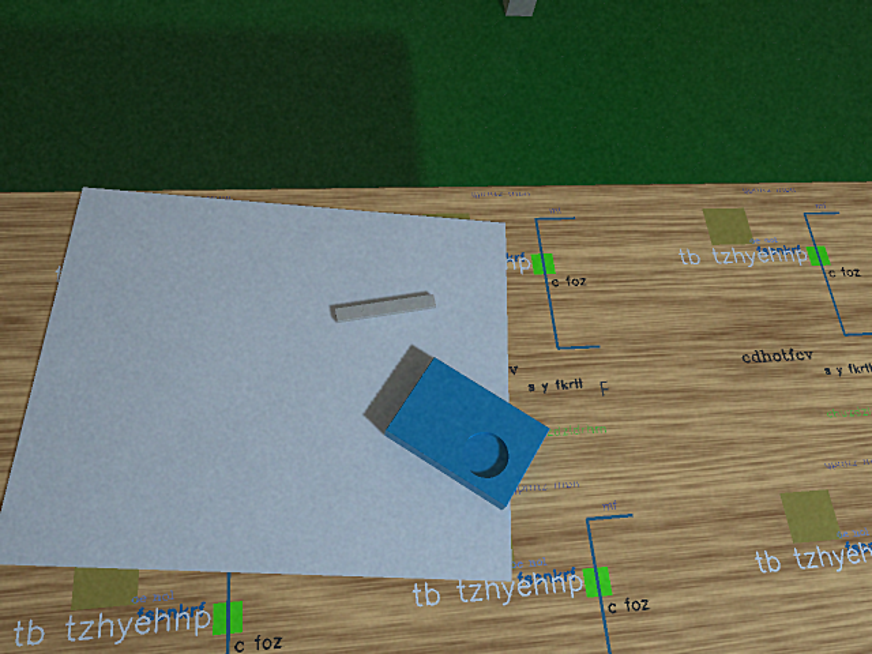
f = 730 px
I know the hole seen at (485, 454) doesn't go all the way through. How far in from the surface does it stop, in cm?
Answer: approximately 0.5 cm
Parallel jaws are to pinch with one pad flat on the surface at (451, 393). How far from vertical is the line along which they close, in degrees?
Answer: approximately 0 deg
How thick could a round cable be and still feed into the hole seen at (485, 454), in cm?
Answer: approximately 2.9 cm
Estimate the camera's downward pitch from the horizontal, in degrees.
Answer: approximately 66 deg
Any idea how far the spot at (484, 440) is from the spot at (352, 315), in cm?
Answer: approximately 11.9 cm
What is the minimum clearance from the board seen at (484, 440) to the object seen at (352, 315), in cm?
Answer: approximately 3.9 cm
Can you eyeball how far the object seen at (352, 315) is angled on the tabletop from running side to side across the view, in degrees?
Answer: approximately 12 deg
